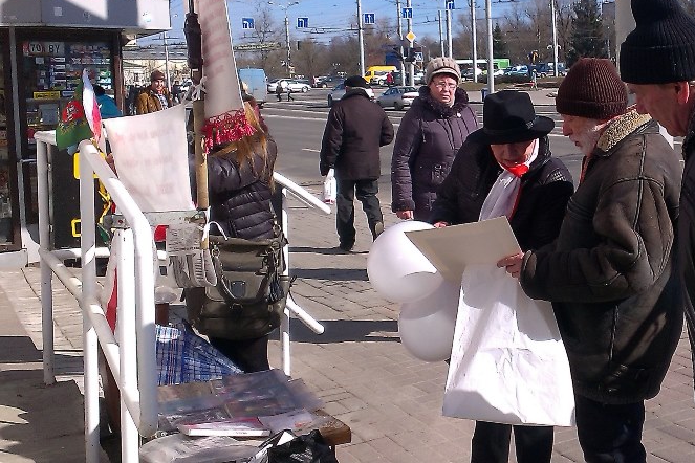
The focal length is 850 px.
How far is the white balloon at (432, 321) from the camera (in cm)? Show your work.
Edge pixels: (442, 281), (442, 361)
Actual size: about 28.6 cm
Apparent size = 361 - 281 = 80 px
Depth = focal length * actual size / apparent size = 850 * 28.6 / 80 = 303.9 cm
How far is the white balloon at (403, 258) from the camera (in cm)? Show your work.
Edge pixels: (405, 220), (405, 302)
Actual size: about 29.1 cm
Apparent size = 302 - 220 = 82 px
Depth = focal length * actual size / apparent size = 850 * 29.1 / 82 = 301.6 cm
